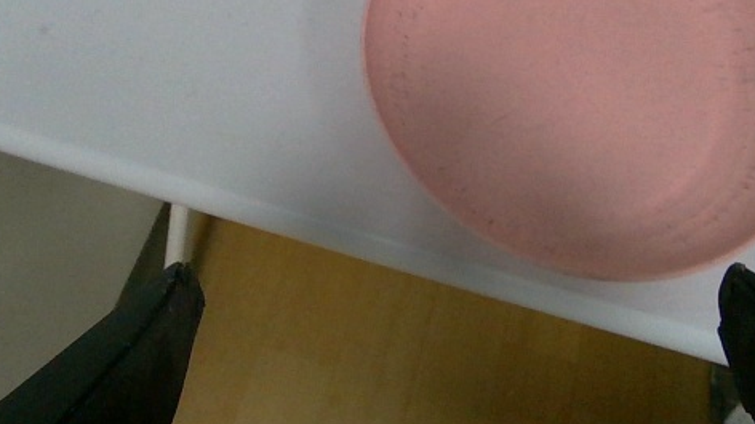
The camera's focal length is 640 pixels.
end effector to the pink plate at (x=591, y=71) axial:
9.1 inches
the pink plate at (x=591, y=71) lateral displacement:
right 3.9 inches
